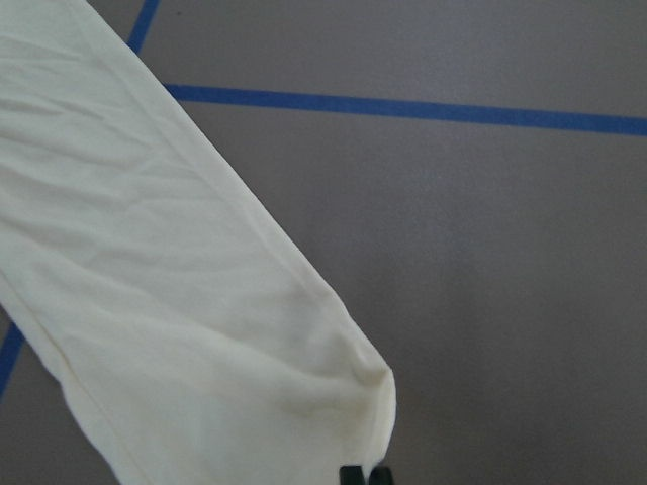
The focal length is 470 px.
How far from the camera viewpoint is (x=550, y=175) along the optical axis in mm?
217

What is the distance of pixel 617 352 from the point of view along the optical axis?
0.610 ft

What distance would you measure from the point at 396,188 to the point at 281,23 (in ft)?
0.41

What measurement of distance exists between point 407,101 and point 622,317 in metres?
0.14

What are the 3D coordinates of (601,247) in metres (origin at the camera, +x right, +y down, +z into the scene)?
(0.120, 0.003, 0.202)

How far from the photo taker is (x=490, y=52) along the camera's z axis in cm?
24.7

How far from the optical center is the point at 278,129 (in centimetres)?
24.3

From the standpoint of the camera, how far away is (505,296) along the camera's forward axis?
199 mm

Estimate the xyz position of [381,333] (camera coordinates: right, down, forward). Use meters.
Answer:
(0.024, 0.039, 0.198)

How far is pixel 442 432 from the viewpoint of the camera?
18.2 cm

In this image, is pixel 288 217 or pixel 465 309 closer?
pixel 465 309

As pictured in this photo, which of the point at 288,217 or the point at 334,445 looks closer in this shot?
the point at 334,445

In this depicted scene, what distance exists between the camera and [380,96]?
0.800 feet

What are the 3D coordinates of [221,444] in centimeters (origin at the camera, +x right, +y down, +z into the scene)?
(-4.1, 8.2, 18.8)

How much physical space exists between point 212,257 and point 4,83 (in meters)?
0.18

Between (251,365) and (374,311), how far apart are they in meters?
0.06

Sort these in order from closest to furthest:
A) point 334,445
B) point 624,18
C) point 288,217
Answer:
point 334,445 < point 288,217 < point 624,18

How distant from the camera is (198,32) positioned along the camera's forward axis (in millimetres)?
274

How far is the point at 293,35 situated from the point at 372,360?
0.608 feet

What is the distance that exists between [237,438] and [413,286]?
0.10m

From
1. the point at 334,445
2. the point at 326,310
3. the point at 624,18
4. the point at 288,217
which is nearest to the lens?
the point at 334,445

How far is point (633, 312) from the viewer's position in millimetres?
191

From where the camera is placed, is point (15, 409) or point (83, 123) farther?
point (83, 123)
